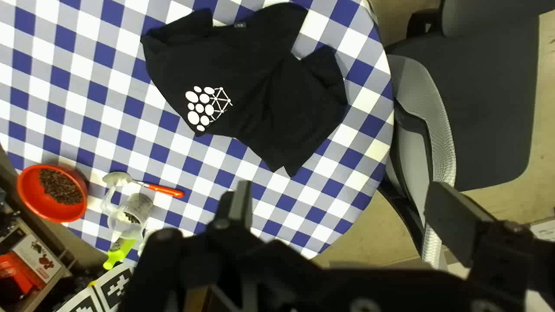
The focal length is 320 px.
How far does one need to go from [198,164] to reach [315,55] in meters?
0.363

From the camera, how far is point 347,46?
24.14 inches

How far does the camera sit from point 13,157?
773mm

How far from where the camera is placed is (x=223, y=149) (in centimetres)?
73.0

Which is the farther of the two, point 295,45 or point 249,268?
point 295,45

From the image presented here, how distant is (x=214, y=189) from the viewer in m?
0.780

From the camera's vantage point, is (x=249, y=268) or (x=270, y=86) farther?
(x=270, y=86)

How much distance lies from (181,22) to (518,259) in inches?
25.34

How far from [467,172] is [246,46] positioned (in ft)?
2.698

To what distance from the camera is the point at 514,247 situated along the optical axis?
0.104 meters

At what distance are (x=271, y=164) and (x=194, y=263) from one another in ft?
2.038

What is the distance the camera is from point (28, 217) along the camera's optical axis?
200.0 centimetres

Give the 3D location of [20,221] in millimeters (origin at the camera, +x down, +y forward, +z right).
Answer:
(395, 1952, -1579)

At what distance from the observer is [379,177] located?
2.427 feet

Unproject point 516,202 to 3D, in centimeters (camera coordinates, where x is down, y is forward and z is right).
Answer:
(22.9, 161.0, 120.5)

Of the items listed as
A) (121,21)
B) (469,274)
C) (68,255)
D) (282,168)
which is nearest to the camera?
(469,274)

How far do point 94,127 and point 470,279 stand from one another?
801 millimetres

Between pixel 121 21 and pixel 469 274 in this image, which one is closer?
pixel 469 274

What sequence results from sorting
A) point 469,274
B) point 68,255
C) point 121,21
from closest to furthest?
point 469,274, point 121,21, point 68,255

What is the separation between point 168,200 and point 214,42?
421 millimetres

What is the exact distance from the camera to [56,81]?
680mm

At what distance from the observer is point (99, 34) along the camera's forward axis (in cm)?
63.2

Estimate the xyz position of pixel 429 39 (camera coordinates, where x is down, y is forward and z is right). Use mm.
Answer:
(-312, 846, 401)
